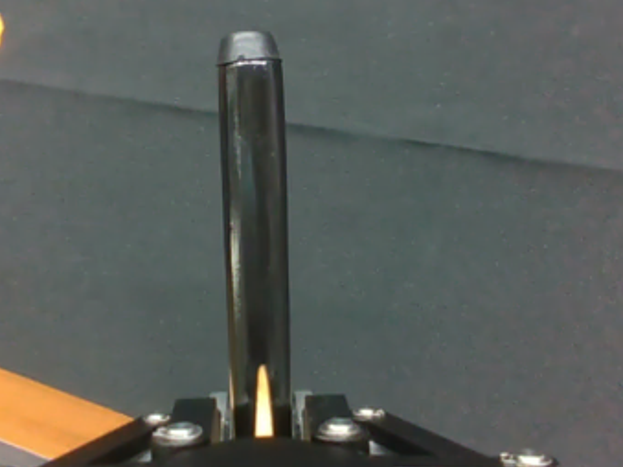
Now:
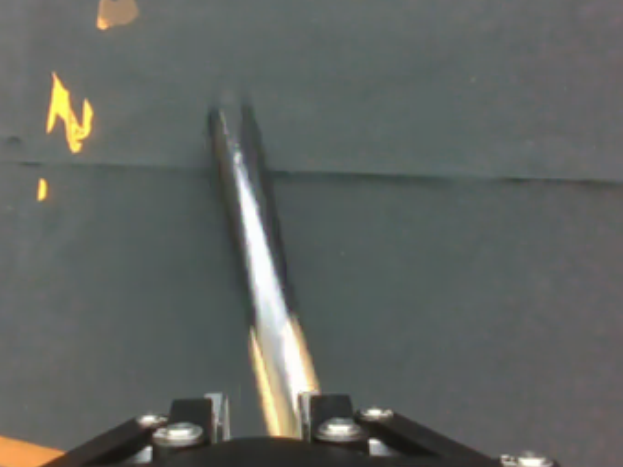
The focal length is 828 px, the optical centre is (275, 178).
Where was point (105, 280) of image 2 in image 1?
[0, 193]
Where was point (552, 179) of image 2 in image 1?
[457, 146]
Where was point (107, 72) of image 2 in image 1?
out of view
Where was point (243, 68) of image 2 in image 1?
out of view
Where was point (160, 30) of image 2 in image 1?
out of view
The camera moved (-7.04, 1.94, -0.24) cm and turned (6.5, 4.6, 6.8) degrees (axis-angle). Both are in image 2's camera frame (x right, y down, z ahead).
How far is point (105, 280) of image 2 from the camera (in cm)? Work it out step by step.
Match in image 1: (0, 193)
Lens distortion: small
With the camera's turn undone = (0, 193) rotated by (-6.5, -4.6, -6.8) degrees = (-70, 327)
Shift in x = -70 - 105 = -175 px
Pixels from centre = -70 - 275 = -345 px
Depth = (focal length * move right - pixels from centre * move ahead) / shift = (828 * (-7.04) - (-345) * (-0.24)) / (-175) = (-5829.12 - 82.8) / (-175) = -5911.92 / (-175) = 33.8 cm
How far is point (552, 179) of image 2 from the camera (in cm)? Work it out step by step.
Match in image 1: (457, 146)
Lens distortion: small
With the camera's turn undone = (457, 146) rotated by (-6.5, -4.6, -6.8) degrees = (389, 223)
Shift in x = 389 - 552 = -163 px
Pixels from centre = 389 - 275 = 114 px
Depth = (focal length * move right - pixels from centre * move ahead) / shift = (828 * (-7.04) - 114 * (-0.24)) / (-163) = (-5829.12 - (-27.36)) / (-163) = -5801.76 / (-163) = 35.6 cm
